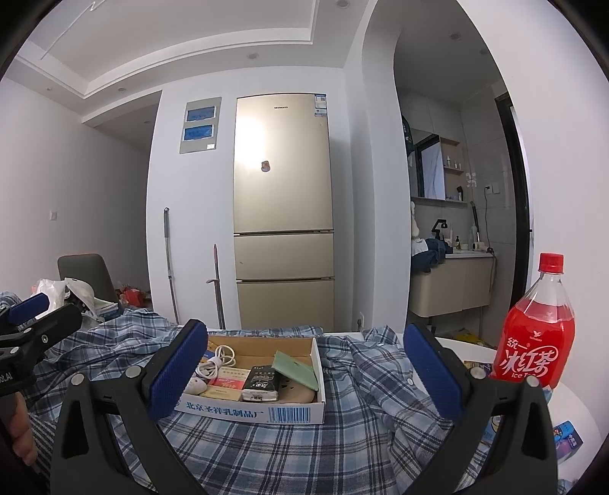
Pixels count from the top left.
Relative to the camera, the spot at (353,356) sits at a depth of 0.34m.
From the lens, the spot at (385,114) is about 1.23m away.
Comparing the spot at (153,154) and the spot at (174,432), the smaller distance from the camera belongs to the spot at (174,432).
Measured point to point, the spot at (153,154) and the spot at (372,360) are 2.14m apart.
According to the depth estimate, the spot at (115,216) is 2.43m from the camera.
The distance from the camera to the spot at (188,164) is 1.61m.
